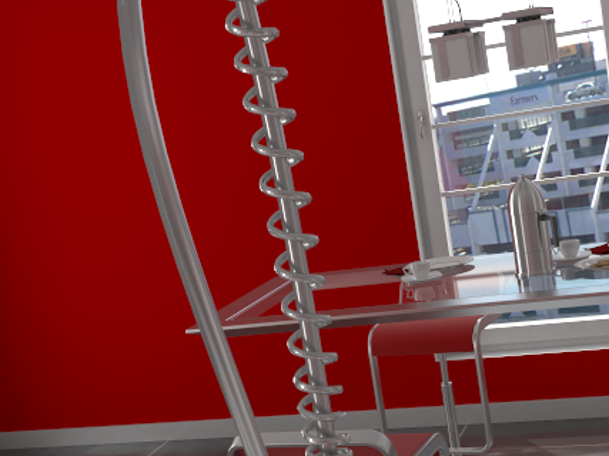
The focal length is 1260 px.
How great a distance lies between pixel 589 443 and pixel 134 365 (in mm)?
2260

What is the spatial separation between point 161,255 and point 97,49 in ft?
3.43

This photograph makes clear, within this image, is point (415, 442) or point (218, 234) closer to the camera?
point (415, 442)

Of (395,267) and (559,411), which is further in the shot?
(559,411)

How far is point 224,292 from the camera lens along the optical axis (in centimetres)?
607

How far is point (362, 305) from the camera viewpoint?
140 inches

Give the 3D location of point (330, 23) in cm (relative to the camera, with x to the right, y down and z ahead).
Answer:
(11, -91, 572)

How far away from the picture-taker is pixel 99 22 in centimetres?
605

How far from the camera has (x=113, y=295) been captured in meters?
6.25

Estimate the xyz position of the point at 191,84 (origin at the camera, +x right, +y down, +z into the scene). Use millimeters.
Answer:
(-533, -675, 5958)

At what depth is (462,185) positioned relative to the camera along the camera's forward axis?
578 centimetres

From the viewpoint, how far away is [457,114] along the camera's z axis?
574 centimetres

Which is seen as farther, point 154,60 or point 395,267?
point 154,60

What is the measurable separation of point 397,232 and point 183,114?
1.16 m

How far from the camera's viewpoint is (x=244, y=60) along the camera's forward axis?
5.86 metres

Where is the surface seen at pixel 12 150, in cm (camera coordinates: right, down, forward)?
(-147, -39, 630)

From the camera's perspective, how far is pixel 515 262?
3.65 metres

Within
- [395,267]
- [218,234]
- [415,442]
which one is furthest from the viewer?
[218,234]

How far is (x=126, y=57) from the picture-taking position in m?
0.67

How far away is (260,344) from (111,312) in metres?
0.79

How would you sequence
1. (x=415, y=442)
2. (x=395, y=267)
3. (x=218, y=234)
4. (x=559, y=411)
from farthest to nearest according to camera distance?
(x=218, y=234), (x=559, y=411), (x=395, y=267), (x=415, y=442)

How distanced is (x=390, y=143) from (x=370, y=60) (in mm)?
378

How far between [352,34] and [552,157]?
3.37ft
